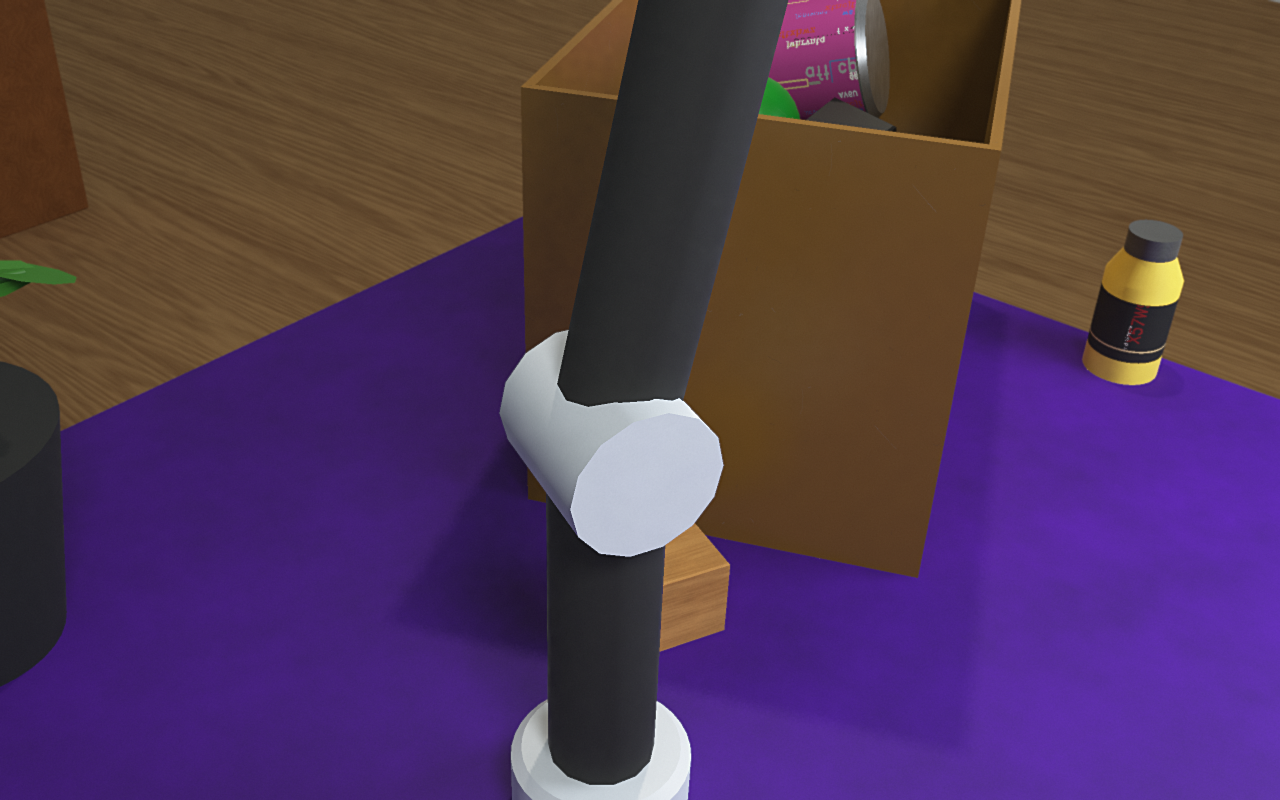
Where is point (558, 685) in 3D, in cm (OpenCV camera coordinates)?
(-2.9, 10.1, 46.2)

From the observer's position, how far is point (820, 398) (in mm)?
598

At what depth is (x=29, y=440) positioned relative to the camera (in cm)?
52.4

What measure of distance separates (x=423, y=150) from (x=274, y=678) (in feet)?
9.38

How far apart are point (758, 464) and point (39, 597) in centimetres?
32.2

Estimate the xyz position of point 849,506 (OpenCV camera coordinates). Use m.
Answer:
(0.100, 0.051, 0.625)

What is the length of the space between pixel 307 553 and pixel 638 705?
0.24 metres

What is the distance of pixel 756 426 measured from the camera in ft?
2.02

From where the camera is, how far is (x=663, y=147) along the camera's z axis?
1.166ft

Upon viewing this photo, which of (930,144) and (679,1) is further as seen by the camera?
(930,144)

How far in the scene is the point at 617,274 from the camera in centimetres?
37.4

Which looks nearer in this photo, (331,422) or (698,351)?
(698,351)

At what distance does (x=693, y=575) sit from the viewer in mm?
571

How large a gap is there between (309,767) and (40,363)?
212.7 cm

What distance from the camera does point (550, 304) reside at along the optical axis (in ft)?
2.00

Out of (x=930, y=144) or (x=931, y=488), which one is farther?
(x=931, y=488)

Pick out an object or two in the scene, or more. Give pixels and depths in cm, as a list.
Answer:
- bottle (1136, 305): 76.3 cm

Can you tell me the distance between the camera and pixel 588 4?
14.376 ft
